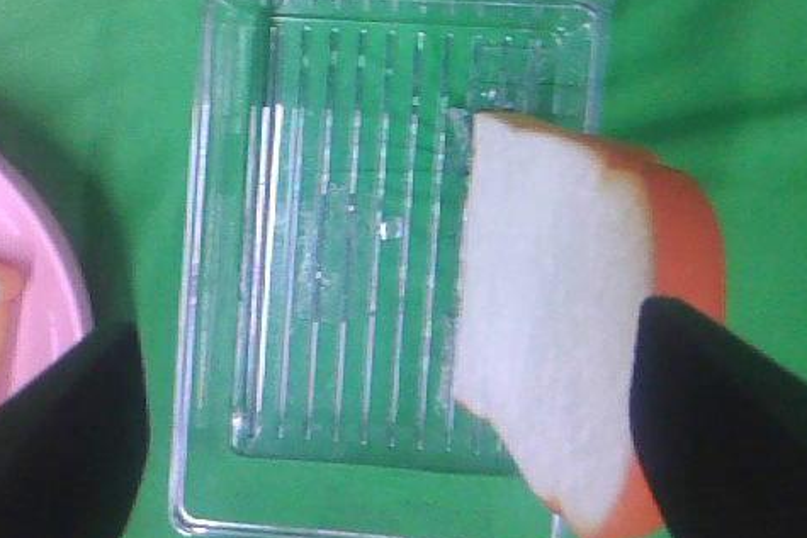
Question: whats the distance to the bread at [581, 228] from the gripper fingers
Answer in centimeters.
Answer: That's about 11.7 centimetres.

